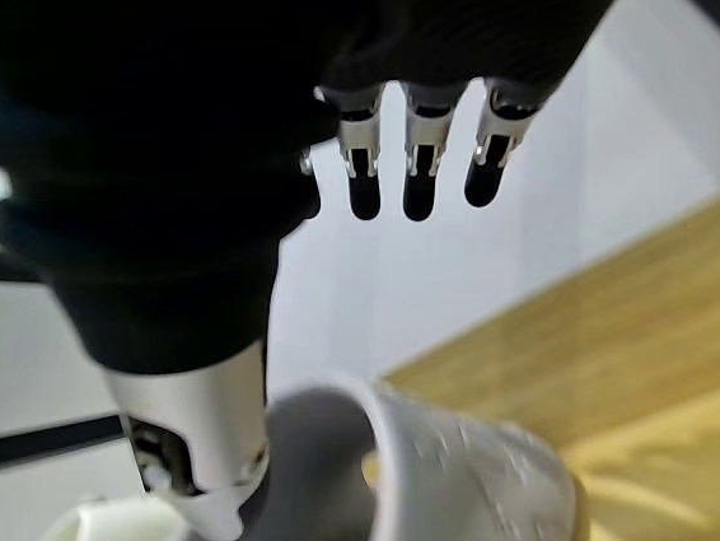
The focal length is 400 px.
[INFO] sensor-to-point at (595, 396) distance: 18.1cm
[INFO] the point at (547, 527) camera range: 12.2cm
[INFO] the point at (484, 475) camera distance: 10.6cm
[INFO] estimated depth of the point at (641, 232): 22.2cm
